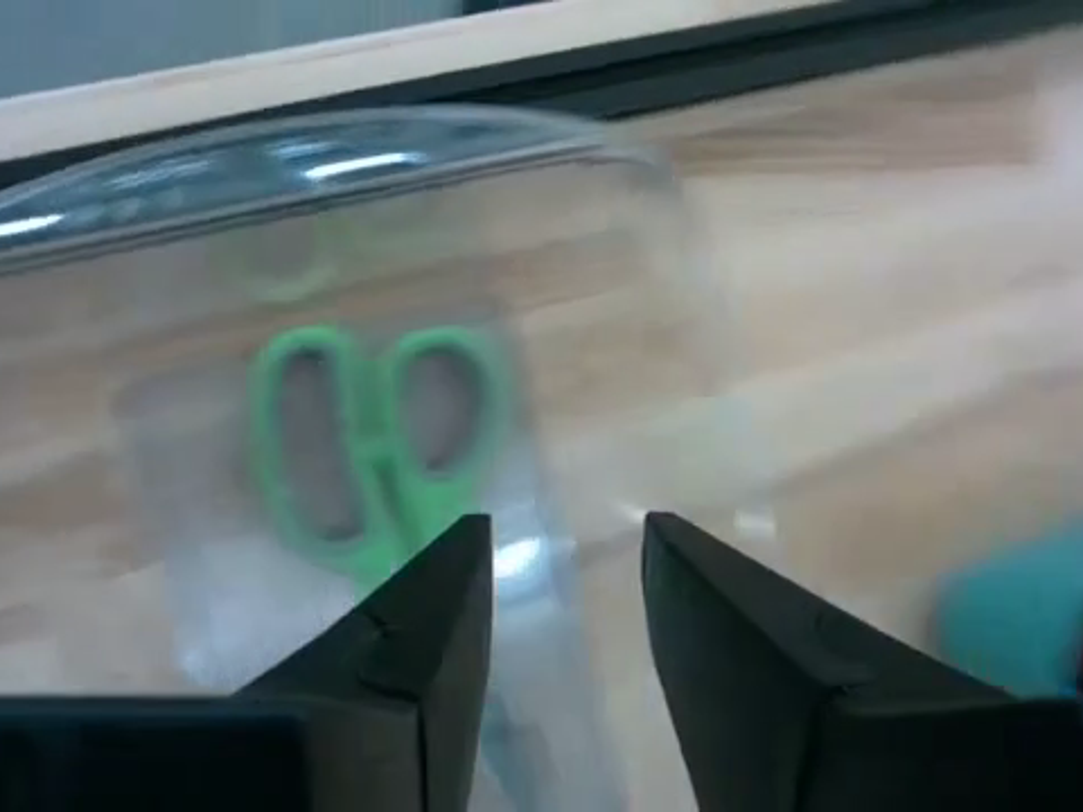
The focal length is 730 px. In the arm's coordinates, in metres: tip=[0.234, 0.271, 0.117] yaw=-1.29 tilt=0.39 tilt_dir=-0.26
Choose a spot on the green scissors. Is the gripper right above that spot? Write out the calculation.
Green scissors: at (416, 495)
Where the gripper would land: (455, 465)
Error right in the picture ≈ -0.013 m
Error up in the picture ≈ -0.009 m
Picture right, in the arm's axes = (cos(yaw), sin(yaw)) = (cos(-1.29), sin(-1.29)) = (0.277, -0.961)
Picture up, in the arm's axes = (-sin(yaw), cos(yaw)) = (0.961, 0.277)
Move = error right × picture right + error up × picture up = -0.013 × (0.277, -0.961) + (-0.009) × (0.961, 0.277) = (-0.012, 0.010) m
Goal = tip + move = (0.234, 0.271) + (-0.012, 0.010) = (0.222, 0.281) m
Length of the move = √((-0.012)² + 0.010²) = 0.016 m
Lined up (within 0.02 m)? 0.016 < 0.02, so yes
